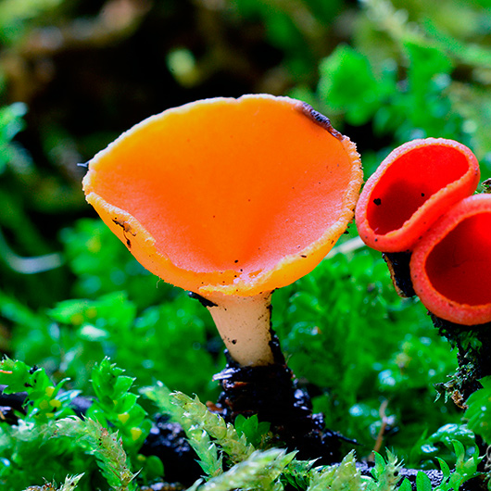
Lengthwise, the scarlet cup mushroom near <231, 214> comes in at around 3.9 centimetres.
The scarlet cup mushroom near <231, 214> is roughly 2.8 centimetres across.
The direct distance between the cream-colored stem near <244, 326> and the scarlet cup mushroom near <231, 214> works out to 1.3 centimetres.
